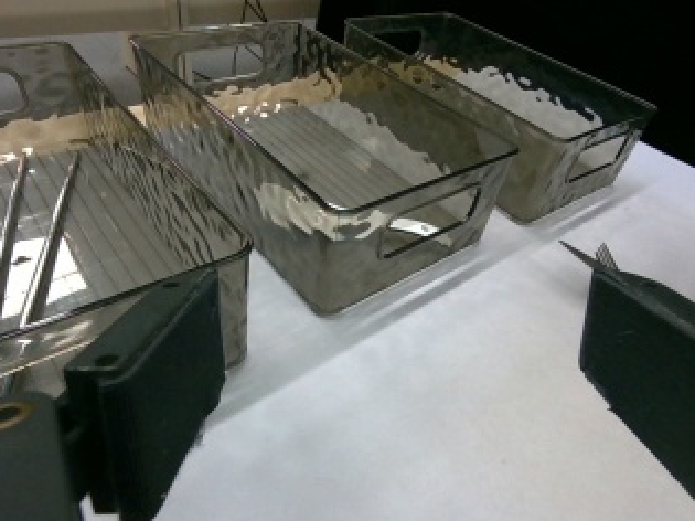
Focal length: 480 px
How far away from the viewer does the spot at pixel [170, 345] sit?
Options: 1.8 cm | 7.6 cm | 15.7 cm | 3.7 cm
7.6 cm

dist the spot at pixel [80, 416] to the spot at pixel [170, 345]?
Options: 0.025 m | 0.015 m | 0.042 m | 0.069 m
0.015 m

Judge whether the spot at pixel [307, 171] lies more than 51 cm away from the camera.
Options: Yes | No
No

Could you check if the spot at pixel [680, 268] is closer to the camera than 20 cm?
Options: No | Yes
No

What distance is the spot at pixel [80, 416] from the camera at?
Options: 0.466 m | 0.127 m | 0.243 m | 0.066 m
0.066 m

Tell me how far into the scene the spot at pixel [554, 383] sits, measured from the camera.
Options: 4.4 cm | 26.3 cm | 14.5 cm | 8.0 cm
26.3 cm

